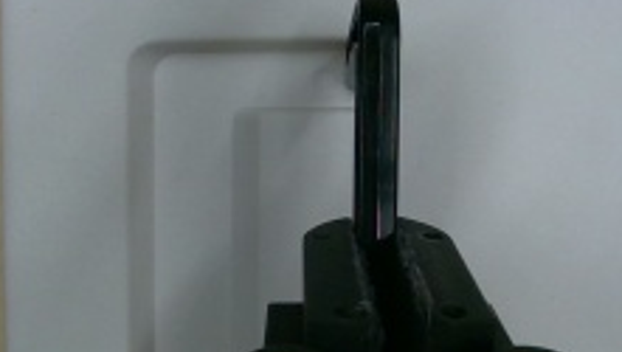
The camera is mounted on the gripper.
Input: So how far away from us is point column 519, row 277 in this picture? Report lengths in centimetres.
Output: Maybe 17.2cm.
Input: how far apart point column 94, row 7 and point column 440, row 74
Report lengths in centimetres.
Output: Around 9.8cm.
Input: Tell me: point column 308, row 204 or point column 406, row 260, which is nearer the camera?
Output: Point column 406, row 260 is closest.
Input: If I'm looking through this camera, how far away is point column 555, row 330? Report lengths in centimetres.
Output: The camera is 17.2cm from point column 555, row 330.
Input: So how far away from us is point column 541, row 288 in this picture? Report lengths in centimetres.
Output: Looks like 17.2cm.
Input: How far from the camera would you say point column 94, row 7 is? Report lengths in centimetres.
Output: That's 17.4cm.
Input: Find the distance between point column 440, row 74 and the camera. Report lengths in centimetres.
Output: Around 17.3cm.
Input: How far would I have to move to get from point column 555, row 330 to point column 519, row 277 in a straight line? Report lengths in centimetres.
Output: I get 1.9cm.
